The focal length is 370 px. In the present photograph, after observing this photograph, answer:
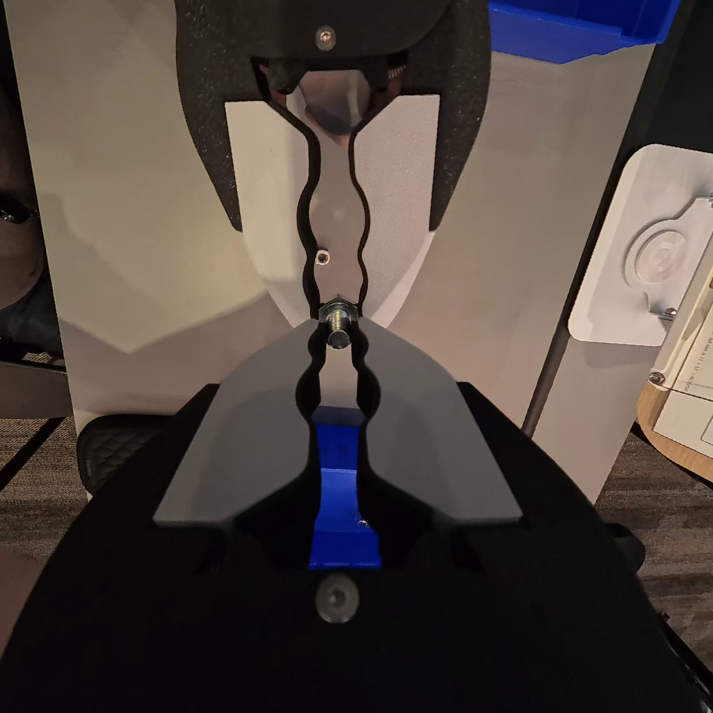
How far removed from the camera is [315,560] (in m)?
0.511

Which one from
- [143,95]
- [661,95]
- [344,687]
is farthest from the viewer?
[661,95]

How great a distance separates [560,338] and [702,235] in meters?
0.192

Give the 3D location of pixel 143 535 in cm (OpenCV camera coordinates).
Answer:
(-3.6, 3.0, 6.2)

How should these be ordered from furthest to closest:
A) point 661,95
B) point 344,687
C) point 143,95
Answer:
point 661,95 → point 143,95 → point 344,687

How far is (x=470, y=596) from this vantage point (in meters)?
0.052

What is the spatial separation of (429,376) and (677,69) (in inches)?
19.77

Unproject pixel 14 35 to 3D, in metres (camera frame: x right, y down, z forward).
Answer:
(-0.280, -0.263, 0.277)

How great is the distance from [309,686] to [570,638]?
0.033m

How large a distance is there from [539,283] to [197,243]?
39.1 centimetres

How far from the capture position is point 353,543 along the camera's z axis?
21.56 inches

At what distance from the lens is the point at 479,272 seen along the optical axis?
0.427 meters

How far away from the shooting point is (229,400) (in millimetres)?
90

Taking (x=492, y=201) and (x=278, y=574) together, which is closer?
(x=278, y=574)

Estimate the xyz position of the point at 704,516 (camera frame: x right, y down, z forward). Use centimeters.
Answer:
(170.9, 77.8, 190.5)

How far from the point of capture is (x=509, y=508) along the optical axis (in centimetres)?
6.8

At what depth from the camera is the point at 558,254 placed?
0.433 m

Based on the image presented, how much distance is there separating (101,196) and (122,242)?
0.044m

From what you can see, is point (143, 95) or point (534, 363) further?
point (534, 363)

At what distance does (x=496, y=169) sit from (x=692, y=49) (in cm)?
21.7

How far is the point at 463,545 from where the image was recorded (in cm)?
6.3

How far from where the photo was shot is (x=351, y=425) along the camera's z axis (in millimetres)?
487

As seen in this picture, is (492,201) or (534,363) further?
(534,363)
